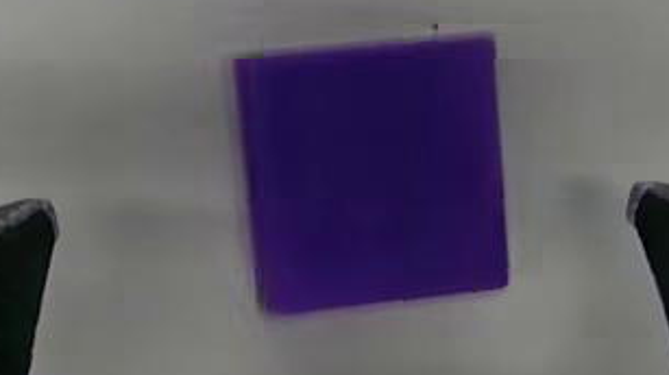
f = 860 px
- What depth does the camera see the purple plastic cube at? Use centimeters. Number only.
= 10.6
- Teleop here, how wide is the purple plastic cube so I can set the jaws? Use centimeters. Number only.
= 3.2
